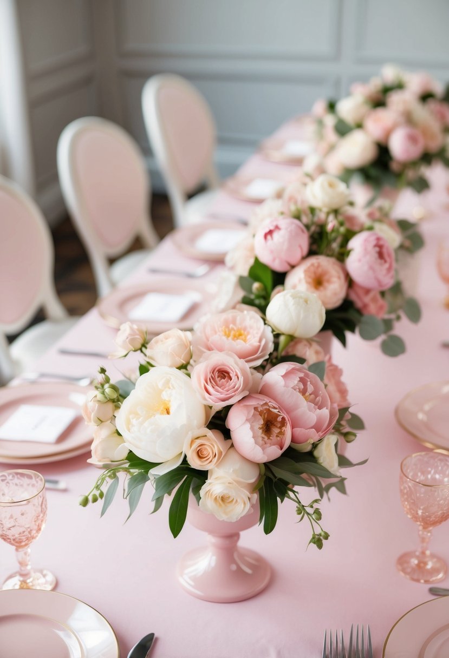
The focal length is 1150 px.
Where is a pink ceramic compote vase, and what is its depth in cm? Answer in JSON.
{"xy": [222, 560], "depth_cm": 159.4}
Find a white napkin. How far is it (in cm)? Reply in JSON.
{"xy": [164, 307], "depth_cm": 233.1}
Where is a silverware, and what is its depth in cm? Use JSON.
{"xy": [182, 272], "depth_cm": 253.5}
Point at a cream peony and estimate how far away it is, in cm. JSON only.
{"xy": [161, 414], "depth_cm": 143.8}
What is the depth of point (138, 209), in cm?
319.5
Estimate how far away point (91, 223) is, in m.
2.946
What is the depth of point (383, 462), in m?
1.847
